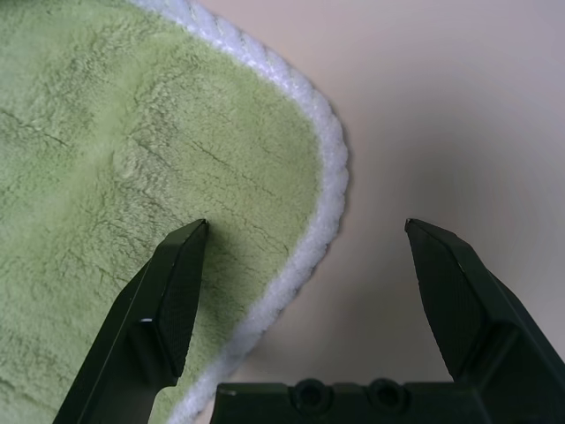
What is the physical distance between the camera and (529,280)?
0.493 ft

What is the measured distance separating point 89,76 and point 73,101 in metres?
0.012

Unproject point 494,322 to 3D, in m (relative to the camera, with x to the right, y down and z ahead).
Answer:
(0.048, 0.024, 0.076)

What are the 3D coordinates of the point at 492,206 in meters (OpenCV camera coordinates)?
(0.093, -0.002, 0.150)

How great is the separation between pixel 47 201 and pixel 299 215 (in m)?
0.100

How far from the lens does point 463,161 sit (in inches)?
5.91

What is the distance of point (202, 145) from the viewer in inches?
5.54

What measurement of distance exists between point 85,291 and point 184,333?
0.060 metres

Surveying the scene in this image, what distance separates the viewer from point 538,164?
15.2 centimetres

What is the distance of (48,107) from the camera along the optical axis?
136 mm

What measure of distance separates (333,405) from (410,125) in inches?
4.86

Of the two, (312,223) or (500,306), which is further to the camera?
(312,223)

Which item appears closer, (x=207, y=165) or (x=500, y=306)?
(x=500, y=306)

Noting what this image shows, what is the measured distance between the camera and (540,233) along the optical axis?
0.151m

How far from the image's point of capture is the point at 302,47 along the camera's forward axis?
146 millimetres

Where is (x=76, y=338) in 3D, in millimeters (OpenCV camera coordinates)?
(-78, 49, 133)

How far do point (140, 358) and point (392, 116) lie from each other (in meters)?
0.130

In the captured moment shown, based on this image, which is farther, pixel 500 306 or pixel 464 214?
pixel 464 214

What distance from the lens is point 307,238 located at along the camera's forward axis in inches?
5.68

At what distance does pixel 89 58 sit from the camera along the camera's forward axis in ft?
0.450
